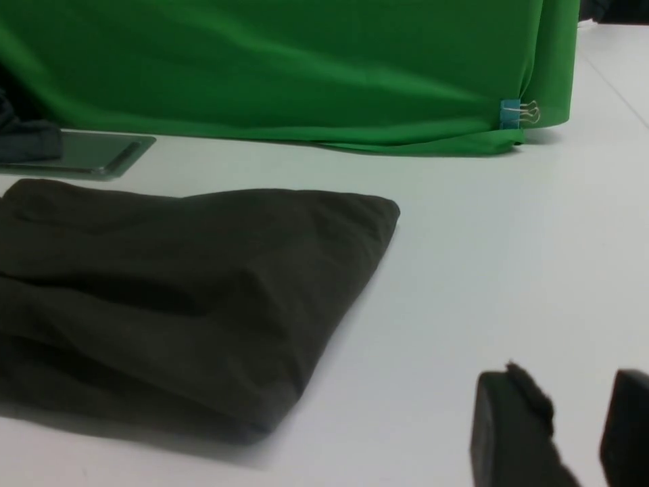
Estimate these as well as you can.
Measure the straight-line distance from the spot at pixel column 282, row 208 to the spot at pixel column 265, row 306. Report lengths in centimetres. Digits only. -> 14.1
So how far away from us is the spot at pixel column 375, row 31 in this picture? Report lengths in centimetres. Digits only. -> 62.0
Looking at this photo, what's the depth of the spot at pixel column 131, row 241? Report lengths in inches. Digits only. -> 15.7
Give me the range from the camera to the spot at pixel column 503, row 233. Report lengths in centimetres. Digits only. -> 50.8
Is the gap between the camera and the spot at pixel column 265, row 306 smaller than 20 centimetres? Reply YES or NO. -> NO
